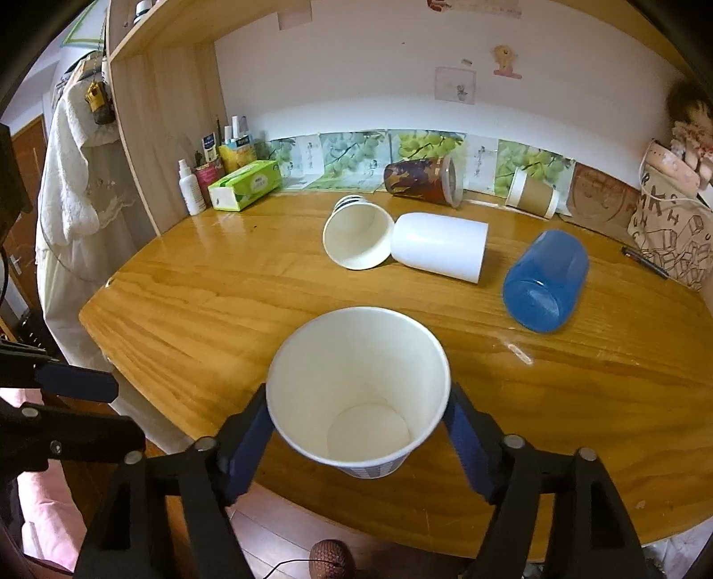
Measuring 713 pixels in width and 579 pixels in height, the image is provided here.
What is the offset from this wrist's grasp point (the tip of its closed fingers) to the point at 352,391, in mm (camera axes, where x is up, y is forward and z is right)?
(-2, 6, -5)

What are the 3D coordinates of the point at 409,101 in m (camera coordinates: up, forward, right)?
(0.381, 0.381, 0.088)

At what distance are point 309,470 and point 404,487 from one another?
2.27 inches

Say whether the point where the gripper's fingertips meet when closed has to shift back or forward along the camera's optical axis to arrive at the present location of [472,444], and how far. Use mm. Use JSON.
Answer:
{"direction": "back", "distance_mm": 55}

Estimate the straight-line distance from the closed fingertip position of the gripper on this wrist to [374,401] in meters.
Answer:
0.015

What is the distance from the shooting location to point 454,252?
8.92 inches

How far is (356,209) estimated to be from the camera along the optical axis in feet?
0.802

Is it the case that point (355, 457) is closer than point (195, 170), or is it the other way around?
point (355, 457)

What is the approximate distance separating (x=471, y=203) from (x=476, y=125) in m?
0.157

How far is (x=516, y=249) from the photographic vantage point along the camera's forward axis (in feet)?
0.962

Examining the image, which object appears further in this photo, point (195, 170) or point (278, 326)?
point (195, 170)

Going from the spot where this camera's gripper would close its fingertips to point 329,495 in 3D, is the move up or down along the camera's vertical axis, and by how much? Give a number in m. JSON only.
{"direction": "down", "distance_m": 0.070}

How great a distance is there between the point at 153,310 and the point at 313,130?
465mm

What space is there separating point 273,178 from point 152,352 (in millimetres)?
408

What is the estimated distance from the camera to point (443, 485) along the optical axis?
0.133m

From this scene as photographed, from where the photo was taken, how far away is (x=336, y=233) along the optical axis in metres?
0.260

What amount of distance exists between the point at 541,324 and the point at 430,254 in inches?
4.52

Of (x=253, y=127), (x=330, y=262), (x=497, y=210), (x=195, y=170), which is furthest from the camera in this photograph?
(x=253, y=127)

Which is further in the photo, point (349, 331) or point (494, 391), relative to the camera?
point (494, 391)

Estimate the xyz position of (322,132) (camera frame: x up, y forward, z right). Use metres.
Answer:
(0.378, 0.482, -0.079)

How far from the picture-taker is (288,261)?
30.8 cm

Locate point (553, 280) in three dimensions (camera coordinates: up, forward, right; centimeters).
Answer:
(2.5, 17.1, 14.6)

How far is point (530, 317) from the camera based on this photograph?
0.192 meters

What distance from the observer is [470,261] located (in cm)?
22.1

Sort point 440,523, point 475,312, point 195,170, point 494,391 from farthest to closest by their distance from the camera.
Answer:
point 195,170, point 475,312, point 494,391, point 440,523

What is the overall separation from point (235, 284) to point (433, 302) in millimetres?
213

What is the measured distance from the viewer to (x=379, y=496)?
13.3 cm
